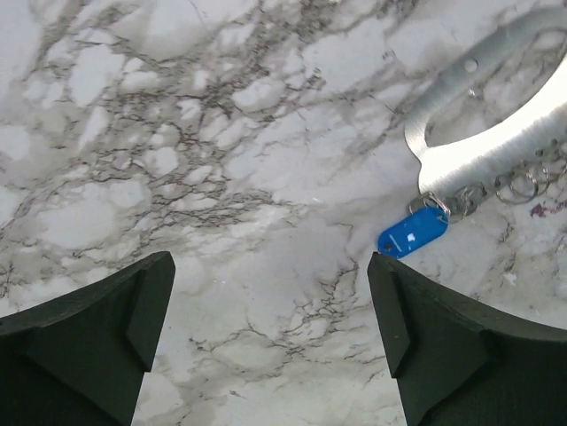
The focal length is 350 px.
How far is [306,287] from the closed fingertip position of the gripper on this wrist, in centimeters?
11.5

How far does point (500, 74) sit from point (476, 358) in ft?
0.71

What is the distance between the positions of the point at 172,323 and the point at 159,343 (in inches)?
0.87

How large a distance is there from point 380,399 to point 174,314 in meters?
0.17

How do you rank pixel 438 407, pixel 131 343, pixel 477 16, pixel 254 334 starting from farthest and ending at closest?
pixel 254 334 > pixel 477 16 > pixel 131 343 > pixel 438 407

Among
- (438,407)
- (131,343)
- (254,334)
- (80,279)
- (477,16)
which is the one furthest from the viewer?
(80,279)

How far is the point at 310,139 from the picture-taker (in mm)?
249

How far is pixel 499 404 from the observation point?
0.06m

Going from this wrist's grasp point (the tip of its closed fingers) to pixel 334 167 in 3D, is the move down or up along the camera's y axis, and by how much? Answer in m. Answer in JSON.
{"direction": "up", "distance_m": 0.054}

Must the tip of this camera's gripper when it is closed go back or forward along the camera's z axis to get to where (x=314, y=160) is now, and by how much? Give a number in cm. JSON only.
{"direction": "forward", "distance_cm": 10.0}

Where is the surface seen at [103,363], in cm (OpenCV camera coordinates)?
(-4.9, 3.9, 9.2)

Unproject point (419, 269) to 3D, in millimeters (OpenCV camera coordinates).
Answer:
(91, 36, 238)

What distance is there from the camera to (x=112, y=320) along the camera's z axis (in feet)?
0.32

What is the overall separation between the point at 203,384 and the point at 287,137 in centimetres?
20.8

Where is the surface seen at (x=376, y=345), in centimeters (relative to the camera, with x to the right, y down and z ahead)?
(6.4, 9.2, 24.8)

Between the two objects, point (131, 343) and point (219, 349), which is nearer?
point (131, 343)

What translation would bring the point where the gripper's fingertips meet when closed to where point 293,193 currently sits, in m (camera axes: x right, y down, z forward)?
(0.012, -0.037, 0.105)

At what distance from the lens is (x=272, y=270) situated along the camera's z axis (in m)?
0.26

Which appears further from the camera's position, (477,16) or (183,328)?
(183,328)

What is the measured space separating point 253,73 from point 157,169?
0.350ft

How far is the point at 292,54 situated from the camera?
24.8cm

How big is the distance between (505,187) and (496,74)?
0.239 ft

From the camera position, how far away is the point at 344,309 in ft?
0.82

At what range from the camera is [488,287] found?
0.23 meters

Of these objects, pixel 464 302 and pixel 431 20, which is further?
pixel 431 20

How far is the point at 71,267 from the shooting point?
30.2 cm

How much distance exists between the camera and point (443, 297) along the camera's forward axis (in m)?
0.09
